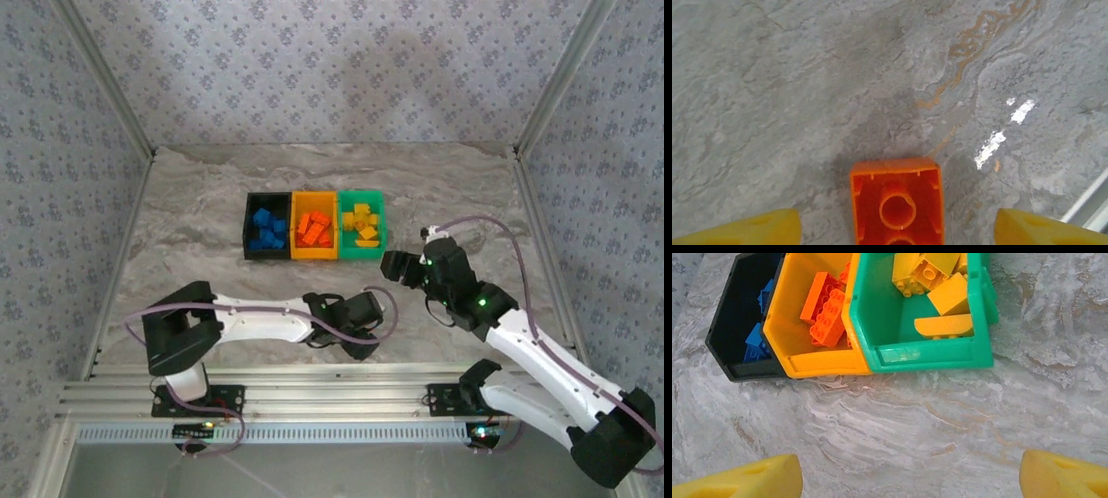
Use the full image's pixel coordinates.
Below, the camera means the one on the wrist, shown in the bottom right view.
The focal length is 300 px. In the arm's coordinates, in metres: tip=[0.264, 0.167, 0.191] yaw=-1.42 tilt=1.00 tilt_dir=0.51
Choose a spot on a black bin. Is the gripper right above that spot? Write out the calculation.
Black bin: at (727, 335)
Going straight down, the gripper lands at: (1020, 485)
Error right in the picture ≈ -0.339 m
Error up in the picture ≈ 0.198 m
Picture right, in the arm's axes = (cos(yaw), sin(yaw)) = (cos(-1.42), sin(-1.42)) = (0.150, -0.989)
Picture up, in the arm's axes = (-sin(yaw), cos(yaw)) = (0.989, 0.150)
Move = error right · picture right + error up · picture up = -0.339 · (0.150, -0.989) + 0.198 · (0.989, 0.150) = (0.145, 0.365) m
Target = tip + move = (0.264, 0.167) + (0.145, 0.365) = (0.409, 0.532) m
Length of the move = √(0.145² + 0.365²) = 0.393 m
Lined up (within 0.02 m)? 0.393 ≥ 0.02, so no
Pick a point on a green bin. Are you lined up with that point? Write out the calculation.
Green bin: at (925, 354)
Going straight down, the gripper lands at: (1020, 485)
Error right in the picture ≈ -0.053 m
Error up in the picture ≈ 0.107 m
Picture right, in the arm's axes = (cos(yaw), sin(yaw)) = (cos(-1.42), sin(-1.42)) = (0.150, -0.989)
Picture up, in the arm's axes = (-sin(yaw), cos(yaw)) = (0.989, 0.150)
Move = error right · picture right + error up · picture up = -0.053 · (0.150, -0.989) + 0.107 · (0.989, 0.150) = (0.098, 0.068) m
Target = tip + move = (0.264, 0.167) + (0.098, 0.068) = (0.362, 0.235) m
Length of the move = √(0.098² + 0.068²) = 0.119 m
Lined up (within 0.02 m)? 0.119 ≥ 0.02, so no
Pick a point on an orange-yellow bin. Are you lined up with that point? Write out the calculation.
Orange-yellow bin: at (826, 365)
Going straight down, the gripper lands at: (1020, 485)
Error right in the picture ≈ -0.171 m
Error up in the picture ≈ 0.124 m
Picture right, in the arm's axes = (cos(yaw), sin(yaw)) = (cos(-1.42), sin(-1.42)) = (0.150, -0.989)
Picture up, in the arm's axes = (-sin(yaw), cos(yaw)) = (0.989, 0.150)
Move = error right · picture right + error up · picture up = -0.171 · (0.150, -0.989) + 0.124 · (0.989, 0.150) = (0.097, 0.188) m
Target = tip + move = (0.264, 0.167) + (0.097, 0.188) = (0.361, 0.355) m
Length of the move = √(0.097² + 0.188²) = 0.212 m
Lined up (within 0.02 m)? 0.212 ≥ 0.02, so no
